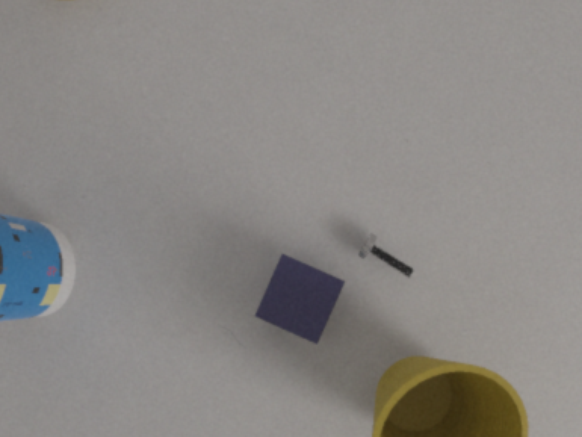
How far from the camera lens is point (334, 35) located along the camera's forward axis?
271 millimetres

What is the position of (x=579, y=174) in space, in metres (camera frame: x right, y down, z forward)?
(0.180, -0.032, 0.246)

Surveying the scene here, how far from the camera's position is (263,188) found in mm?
260

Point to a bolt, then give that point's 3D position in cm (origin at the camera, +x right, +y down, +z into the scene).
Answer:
(384,256), at (5.0, 2.0, 24.1)

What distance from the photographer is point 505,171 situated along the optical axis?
0.822 ft

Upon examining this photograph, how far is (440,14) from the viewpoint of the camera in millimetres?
268

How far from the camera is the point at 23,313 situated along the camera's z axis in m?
0.23

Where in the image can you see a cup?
(445,431)

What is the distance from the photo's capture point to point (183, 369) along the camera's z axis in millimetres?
250

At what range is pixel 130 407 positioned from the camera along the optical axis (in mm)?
249

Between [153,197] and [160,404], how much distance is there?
0.405ft

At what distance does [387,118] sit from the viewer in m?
0.26

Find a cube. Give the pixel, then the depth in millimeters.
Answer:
(300, 298), 217 millimeters

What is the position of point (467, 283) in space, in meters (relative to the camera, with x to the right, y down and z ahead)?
(0.100, 0.036, 0.243)
